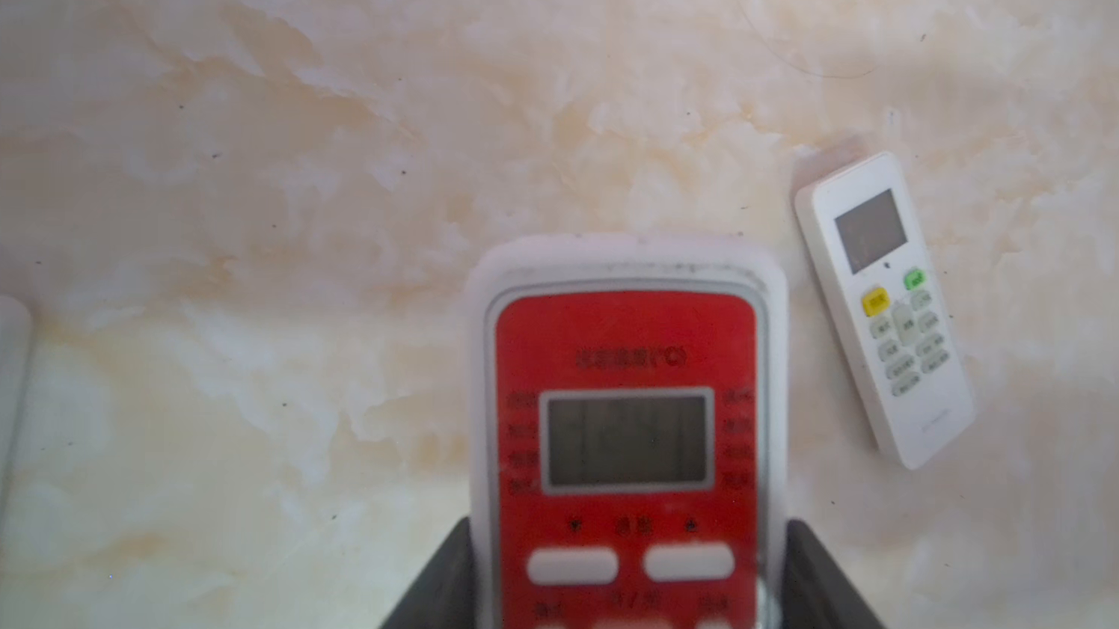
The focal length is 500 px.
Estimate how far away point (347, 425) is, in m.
0.16
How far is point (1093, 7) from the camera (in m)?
0.32
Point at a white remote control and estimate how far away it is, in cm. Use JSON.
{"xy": [854, 208], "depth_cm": 22.2}
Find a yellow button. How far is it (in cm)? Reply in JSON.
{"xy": [874, 301], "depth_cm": 22.3}
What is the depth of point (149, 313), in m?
0.15
